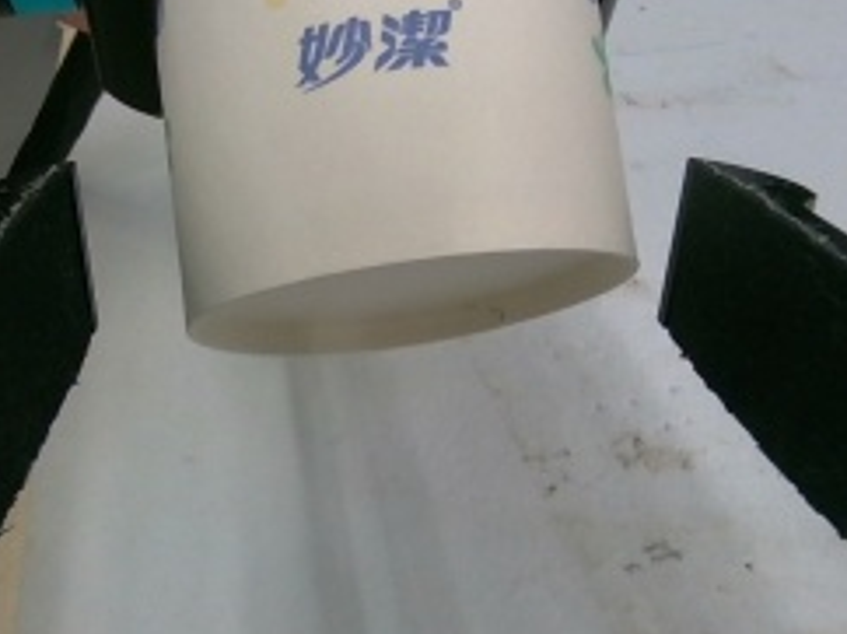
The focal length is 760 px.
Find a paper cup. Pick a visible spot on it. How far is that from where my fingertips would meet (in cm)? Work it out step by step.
Where the fingertips would meet: pixel (377, 292), depth ≈ 11.2 cm
Paper cup: pixel (397, 159), depth ≈ 7.3 cm
Ahead = object depth - fingertip depth = 7.3 - 11.2 = -3.9 cm
Right of the fingertips ≈ -0.1 cm
Down from the fingertips ≈ -1.5 cm
Total distance = √(ahead² + right² + down²) = √((-3.9)² + (-0.1)² + (-1.5)²) = 4.2 cm
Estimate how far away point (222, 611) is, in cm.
18.8
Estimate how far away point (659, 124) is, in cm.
37.0
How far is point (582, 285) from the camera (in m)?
0.09
